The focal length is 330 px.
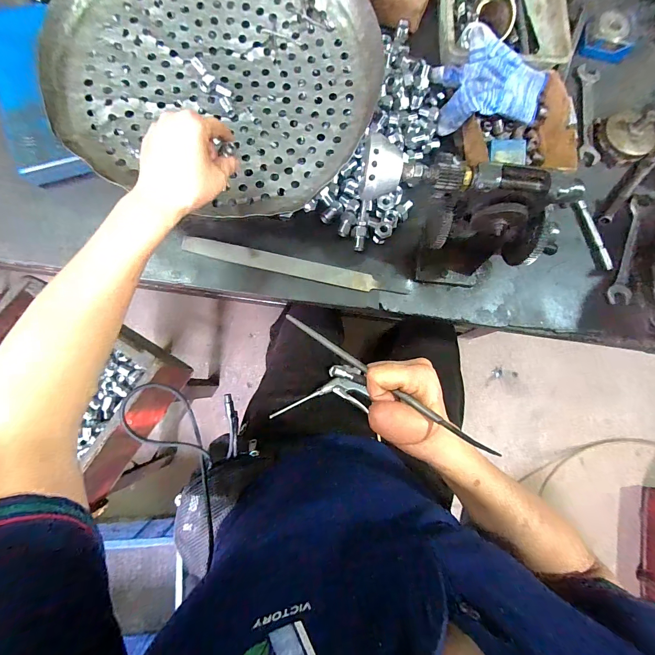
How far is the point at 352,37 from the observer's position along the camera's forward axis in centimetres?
41.8

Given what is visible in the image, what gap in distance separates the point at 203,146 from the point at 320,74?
0.235 metres

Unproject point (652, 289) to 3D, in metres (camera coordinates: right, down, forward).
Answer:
(0.452, -0.053, 0.457)

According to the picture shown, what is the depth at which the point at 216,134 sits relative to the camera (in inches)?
12.18

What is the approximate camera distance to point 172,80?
0.420 metres

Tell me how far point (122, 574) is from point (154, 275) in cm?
90.3

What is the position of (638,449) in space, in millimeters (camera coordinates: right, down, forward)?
(979, 385, 1033)

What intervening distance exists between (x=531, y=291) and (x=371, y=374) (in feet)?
1.075

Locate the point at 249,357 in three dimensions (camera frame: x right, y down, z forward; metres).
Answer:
(-0.240, 0.091, 1.013)

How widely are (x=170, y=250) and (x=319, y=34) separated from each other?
341mm

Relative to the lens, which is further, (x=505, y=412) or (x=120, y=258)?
(x=505, y=412)

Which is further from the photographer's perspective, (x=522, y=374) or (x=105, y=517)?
(x=522, y=374)

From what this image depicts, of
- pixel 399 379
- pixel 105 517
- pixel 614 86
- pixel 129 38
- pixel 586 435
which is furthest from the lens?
pixel 586 435

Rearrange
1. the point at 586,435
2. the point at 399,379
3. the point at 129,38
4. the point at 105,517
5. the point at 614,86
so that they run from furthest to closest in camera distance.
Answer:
the point at 586,435 > the point at 105,517 > the point at 614,86 > the point at 129,38 > the point at 399,379

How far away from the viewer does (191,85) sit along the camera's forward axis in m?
0.422

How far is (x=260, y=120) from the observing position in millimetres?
418

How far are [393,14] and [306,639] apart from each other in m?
0.703

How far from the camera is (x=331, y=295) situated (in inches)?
17.62

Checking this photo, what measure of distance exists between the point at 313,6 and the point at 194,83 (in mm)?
182

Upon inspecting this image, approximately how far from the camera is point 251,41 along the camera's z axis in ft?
1.421

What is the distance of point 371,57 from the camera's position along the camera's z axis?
411 mm

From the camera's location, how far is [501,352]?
1.071 metres

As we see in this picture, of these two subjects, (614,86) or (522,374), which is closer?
(614,86)
